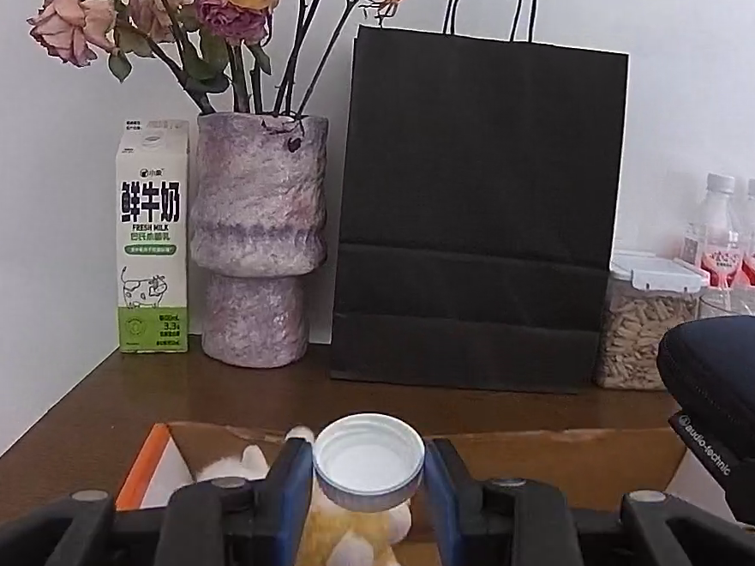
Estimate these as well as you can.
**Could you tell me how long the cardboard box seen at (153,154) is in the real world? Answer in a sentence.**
The maximum extent of the cardboard box seen at (153,154) is roughly 234 mm.

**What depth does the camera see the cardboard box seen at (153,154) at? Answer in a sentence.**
The distance between the lens and the cardboard box seen at (153,154) is 588 mm.

